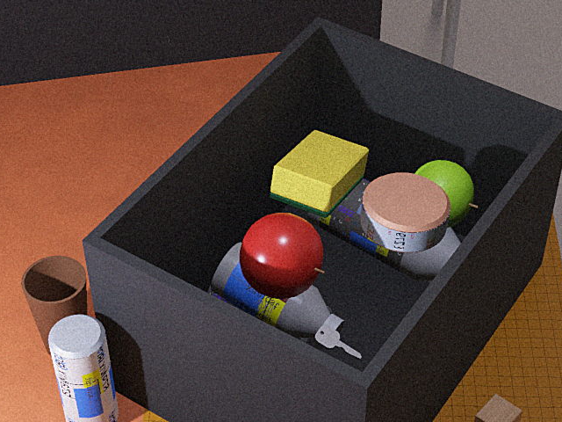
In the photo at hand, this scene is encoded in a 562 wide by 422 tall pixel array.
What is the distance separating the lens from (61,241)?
4.678 feet

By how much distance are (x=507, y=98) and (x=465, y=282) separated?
22.3cm

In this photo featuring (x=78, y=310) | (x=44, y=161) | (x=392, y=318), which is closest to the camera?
(x=78, y=310)

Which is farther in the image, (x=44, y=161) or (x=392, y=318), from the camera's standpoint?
(x=44, y=161)

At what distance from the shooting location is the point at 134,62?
1637mm

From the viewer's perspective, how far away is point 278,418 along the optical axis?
1118mm

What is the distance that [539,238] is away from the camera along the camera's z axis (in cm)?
133.3

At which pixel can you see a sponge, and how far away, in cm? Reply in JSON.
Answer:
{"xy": [319, 173], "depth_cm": 124.4}

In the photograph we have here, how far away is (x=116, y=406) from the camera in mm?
1236

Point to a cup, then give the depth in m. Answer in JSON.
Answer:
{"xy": [54, 287], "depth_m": 1.294}

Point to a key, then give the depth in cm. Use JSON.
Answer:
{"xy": [332, 340], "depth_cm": 118.7}

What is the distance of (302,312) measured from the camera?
1196mm

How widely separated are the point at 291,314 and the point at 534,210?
0.273 meters

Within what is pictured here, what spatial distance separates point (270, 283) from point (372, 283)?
25.5cm

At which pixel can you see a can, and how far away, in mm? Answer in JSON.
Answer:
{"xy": [405, 212], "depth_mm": 1184}

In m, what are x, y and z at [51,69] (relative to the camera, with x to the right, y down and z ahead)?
(-0.300, -0.184, 1.620)

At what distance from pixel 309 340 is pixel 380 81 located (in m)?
0.297

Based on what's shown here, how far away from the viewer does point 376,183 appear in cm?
121.3

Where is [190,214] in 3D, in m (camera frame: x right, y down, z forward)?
(-0.092, 0.004, 1.259)

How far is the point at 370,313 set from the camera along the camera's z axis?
1.343 m

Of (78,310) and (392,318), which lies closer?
(78,310)
